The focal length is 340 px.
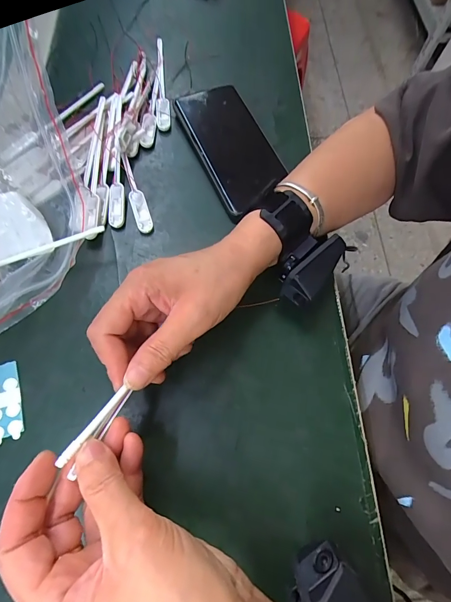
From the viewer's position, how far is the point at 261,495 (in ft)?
0.817

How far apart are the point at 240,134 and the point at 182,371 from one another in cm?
25.6

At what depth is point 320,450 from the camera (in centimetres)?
26.0

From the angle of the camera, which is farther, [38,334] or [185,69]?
[185,69]

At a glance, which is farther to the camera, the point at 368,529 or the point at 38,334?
the point at 38,334

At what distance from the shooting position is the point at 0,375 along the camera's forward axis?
269 mm

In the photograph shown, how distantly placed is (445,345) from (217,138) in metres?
0.288

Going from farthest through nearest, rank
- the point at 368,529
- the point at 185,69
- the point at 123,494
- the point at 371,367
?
the point at 185,69 → the point at 371,367 → the point at 368,529 → the point at 123,494

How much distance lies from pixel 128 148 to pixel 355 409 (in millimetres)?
324

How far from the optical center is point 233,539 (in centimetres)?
23.8

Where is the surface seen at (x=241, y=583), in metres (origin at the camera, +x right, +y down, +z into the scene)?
(0.008, 0.145, 0.174)

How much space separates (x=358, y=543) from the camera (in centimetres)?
23.9

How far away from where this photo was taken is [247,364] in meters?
0.281

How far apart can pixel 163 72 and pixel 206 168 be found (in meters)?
0.146

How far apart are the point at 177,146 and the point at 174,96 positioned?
70 millimetres

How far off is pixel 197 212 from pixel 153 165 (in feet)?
0.246

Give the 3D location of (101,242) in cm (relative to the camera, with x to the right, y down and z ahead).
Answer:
(-11.7, -5.5, 32.1)

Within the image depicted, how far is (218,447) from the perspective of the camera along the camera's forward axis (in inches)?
10.21

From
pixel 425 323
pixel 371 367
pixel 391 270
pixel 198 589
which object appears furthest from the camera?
pixel 391 270

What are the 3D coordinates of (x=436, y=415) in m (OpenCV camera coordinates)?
(0.151, 0.082, 0.243)

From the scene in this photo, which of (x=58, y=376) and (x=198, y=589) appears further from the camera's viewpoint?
(x=58, y=376)

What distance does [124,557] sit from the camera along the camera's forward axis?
0.503 ft

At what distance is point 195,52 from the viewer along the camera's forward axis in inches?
16.76
